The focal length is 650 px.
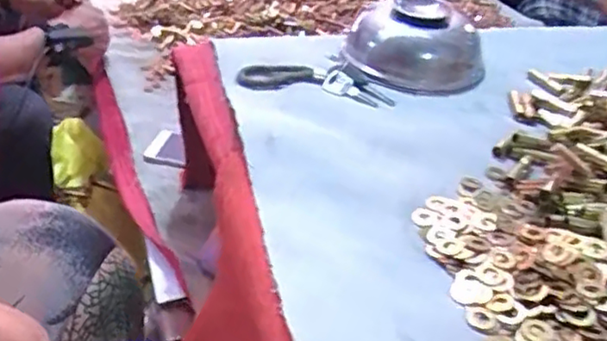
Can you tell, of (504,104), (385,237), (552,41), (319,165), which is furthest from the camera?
(552,41)

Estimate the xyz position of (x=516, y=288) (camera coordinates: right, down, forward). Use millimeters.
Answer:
(125, 69, 381)

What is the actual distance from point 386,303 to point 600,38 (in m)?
0.60

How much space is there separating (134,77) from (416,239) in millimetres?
747

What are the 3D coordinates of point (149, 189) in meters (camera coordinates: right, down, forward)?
(-0.189, 0.024, 0.798)

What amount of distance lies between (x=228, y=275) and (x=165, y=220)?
0.24 metres

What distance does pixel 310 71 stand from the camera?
1.917 feet

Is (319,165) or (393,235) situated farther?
(319,165)

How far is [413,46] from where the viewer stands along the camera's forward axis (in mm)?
594

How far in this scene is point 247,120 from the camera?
1.639 ft

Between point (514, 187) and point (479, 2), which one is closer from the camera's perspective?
point (514, 187)

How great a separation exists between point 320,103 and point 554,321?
0.27 metres

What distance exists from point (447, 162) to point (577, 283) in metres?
0.15

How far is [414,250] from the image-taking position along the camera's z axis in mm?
416

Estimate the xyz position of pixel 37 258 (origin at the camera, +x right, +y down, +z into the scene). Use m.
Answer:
(-0.169, 0.056, 0.414)

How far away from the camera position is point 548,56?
0.78 metres

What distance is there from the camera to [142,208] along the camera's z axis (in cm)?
75.6

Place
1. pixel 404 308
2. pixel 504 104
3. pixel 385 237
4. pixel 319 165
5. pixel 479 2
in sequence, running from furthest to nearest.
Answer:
pixel 479 2 → pixel 504 104 → pixel 319 165 → pixel 385 237 → pixel 404 308

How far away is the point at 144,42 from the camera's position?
117.3 cm

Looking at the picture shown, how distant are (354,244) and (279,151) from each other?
10.3 centimetres

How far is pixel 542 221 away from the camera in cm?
43.6

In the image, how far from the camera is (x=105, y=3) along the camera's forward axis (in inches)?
51.53

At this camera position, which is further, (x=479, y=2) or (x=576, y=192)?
(x=479, y=2)
